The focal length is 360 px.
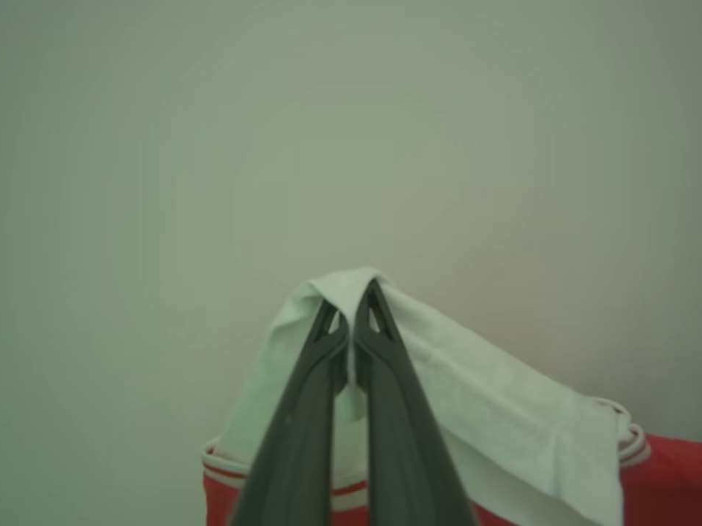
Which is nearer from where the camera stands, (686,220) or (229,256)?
(229,256)

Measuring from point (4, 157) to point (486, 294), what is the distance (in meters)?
0.380

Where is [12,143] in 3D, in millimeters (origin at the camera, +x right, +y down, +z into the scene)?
(-241, -85, 235)

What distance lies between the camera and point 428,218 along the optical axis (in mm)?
286

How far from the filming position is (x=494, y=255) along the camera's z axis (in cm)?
30.6

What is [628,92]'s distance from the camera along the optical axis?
339 millimetres

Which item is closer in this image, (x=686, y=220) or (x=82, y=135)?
(x=82, y=135)

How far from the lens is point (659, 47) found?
14.12 inches

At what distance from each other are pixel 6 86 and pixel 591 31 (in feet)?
1.644

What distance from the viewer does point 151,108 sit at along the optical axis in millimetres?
257

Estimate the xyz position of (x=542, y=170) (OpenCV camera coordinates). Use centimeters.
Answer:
(16.5, -8.0, 30.8)

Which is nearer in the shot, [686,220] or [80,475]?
[80,475]

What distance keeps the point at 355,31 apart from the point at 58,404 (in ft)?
1.168

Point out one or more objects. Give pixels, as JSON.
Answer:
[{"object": "garment", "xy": [508, 410]}]

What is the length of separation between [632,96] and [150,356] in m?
0.485

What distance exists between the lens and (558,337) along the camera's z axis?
339mm

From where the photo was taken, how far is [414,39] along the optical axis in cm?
29.5

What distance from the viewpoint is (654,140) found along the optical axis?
13.51 inches
